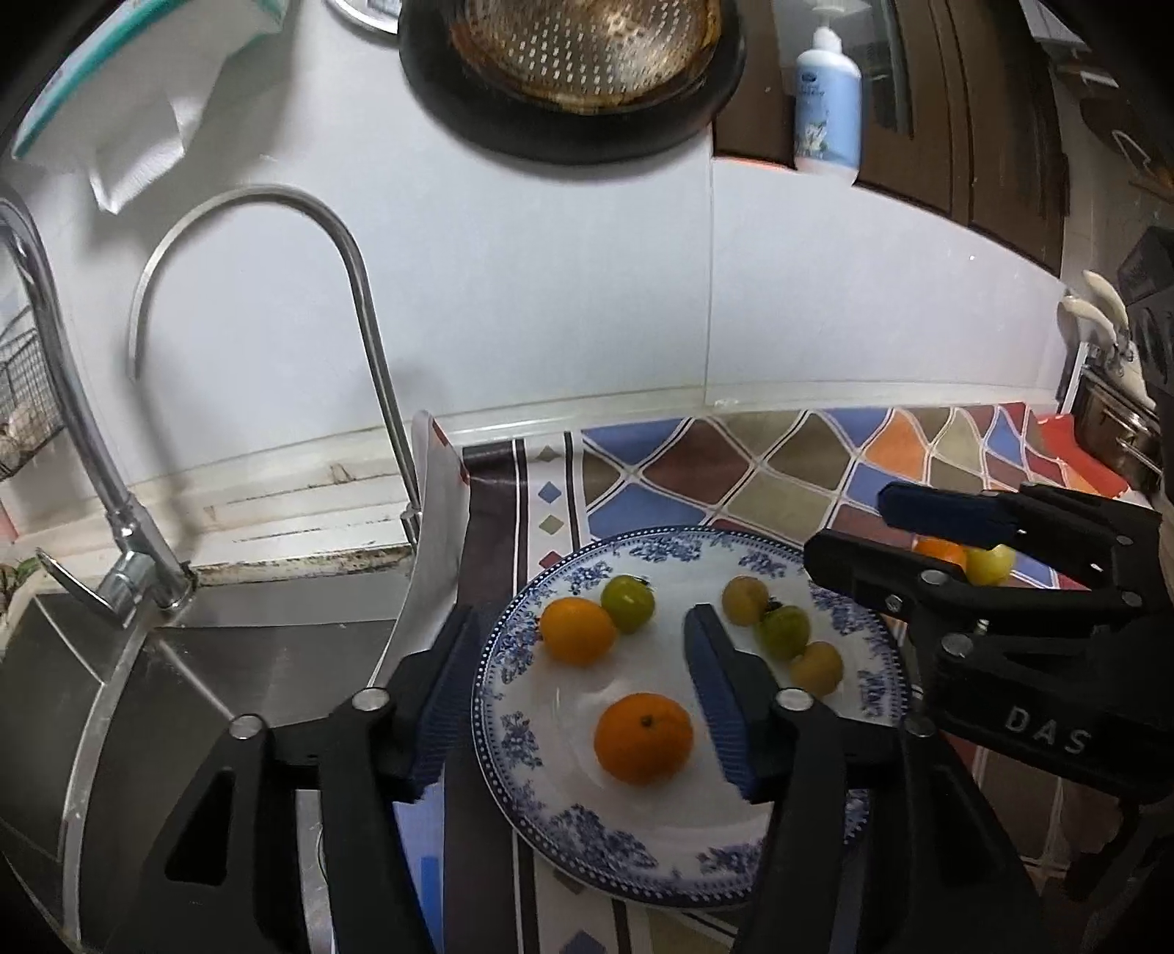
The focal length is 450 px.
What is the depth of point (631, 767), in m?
0.150
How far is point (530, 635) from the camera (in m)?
0.227
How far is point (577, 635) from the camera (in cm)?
20.5
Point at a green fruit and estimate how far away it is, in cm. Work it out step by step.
Pixel: (628, 602)
Endpoints: (613, 577), (644, 625)
Size in the image = sqrt((644 - 613)^2 + (625 - 577)^2) = 57 px
True size ≈ 2.9 cm
Distance from the camera = focal length * true size / size in the image = 450 * 2.9 / 57 = 22.9 cm
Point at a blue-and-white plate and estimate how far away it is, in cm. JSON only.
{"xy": [660, 859], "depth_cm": 13.0}
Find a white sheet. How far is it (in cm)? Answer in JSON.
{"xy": [439, 529], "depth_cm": 25.7}
